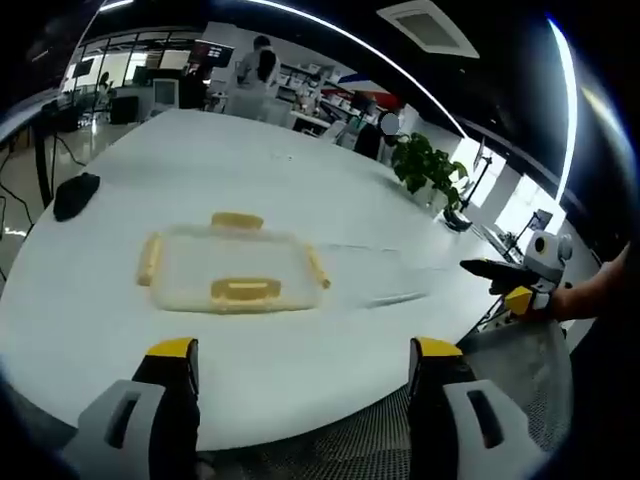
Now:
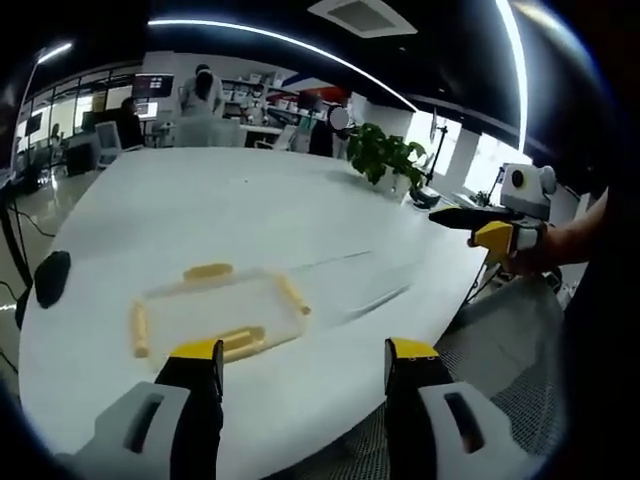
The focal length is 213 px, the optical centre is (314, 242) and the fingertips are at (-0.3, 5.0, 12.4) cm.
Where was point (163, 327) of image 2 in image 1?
[178, 260]
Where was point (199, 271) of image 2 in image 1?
[228, 218]
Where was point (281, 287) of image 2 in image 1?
[307, 256]
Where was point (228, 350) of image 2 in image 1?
[239, 301]
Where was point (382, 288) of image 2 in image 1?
[402, 288]
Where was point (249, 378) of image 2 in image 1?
[257, 334]
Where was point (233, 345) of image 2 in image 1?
[245, 295]
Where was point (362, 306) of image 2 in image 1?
[380, 298]
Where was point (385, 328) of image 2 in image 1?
[401, 326]
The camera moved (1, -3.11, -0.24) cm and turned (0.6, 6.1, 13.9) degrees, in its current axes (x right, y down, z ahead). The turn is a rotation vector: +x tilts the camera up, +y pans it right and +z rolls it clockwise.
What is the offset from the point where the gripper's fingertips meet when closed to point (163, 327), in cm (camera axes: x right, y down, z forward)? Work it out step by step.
Match in image 1: (178, 260)
Lens distortion: too large to triangulate
Depth ≈ 16.6 cm
Right of the camera ≈ -15.6 cm
Down from the camera ≈ 8.8 cm
Offset = (right, down, depth) - fingertips = (-15.6, 8.8, 16.6) - (-0.3, 5.0, 12.4) = (-15.3, 3.8, 4.2) cm
Between the fingers? no
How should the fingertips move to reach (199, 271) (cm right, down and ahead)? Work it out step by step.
Match in image 1: (228, 218)
Lens distortion: too large to triangulate
Depth ≈ 21.3 cm
Right of the camera ≈ -12.9 cm
Down from the camera ≈ 3.3 cm
Offset = (right, down, depth) - fingertips = (-12.9, 3.3, 21.3) - (-0.3, 5.0, 12.4) = (-12.6, -1.7, 8.9) cm
Between the fingers? no
